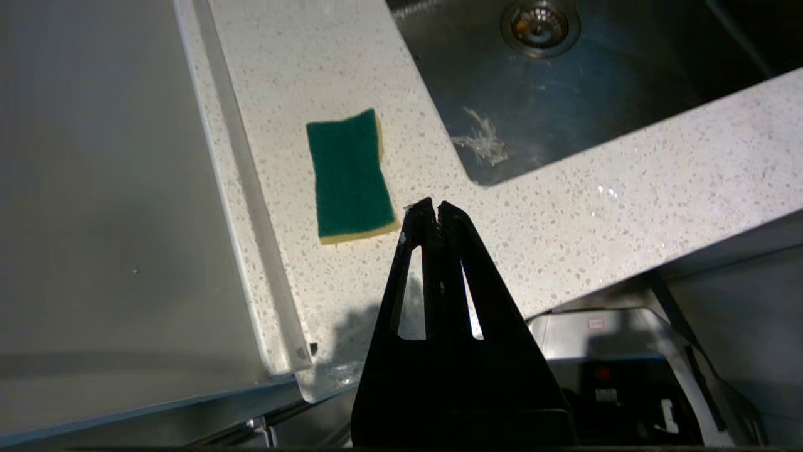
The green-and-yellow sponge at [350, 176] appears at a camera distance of 12.2in.
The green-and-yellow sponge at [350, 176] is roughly 2.1in across.
